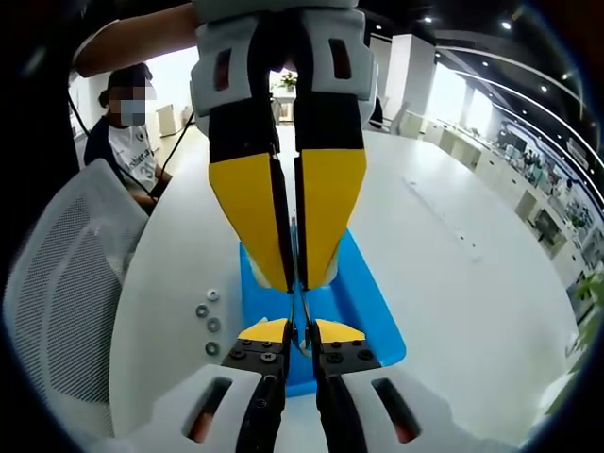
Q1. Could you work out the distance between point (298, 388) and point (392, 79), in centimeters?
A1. Point (298, 388) and point (392, 79) are 451.4 cm apart.

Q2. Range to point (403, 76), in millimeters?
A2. Point (403, 76) sits 2655 mm from the camera.

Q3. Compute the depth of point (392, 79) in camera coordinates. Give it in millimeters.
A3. Measured from the camera, point (392, 79) is 2850 mm away.

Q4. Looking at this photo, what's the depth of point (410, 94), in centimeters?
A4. The depth of point (410, 94) is 286.2 cm.

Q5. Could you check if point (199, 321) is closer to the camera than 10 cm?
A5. no

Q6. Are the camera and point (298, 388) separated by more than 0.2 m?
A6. no

